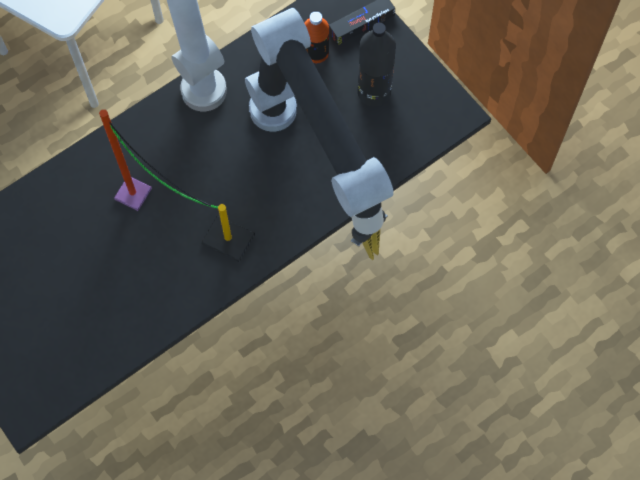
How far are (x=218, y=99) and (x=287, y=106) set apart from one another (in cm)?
17.9

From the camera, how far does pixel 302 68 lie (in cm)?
258.4

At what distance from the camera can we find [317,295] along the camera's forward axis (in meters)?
3.759

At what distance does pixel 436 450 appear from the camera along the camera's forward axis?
3.578m

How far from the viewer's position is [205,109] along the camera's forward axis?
10.168 ft

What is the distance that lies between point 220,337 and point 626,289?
1275mm

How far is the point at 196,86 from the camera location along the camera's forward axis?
303.9 cm

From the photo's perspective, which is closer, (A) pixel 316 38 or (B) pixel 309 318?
(A) pixel 316 38

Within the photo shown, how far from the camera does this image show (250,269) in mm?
2952

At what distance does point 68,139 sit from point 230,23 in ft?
2.242

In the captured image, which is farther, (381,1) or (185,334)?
(381,1)

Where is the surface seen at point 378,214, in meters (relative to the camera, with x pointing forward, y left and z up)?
(2.608, -0.127, 0.055)

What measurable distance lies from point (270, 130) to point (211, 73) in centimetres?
21.1

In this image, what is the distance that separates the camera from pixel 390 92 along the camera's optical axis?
10.172ft

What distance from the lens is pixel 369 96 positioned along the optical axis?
3071mm

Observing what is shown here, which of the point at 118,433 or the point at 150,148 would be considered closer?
the point at 150,148

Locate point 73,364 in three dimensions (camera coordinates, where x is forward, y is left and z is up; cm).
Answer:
(286.5, 58.7, -29.7)
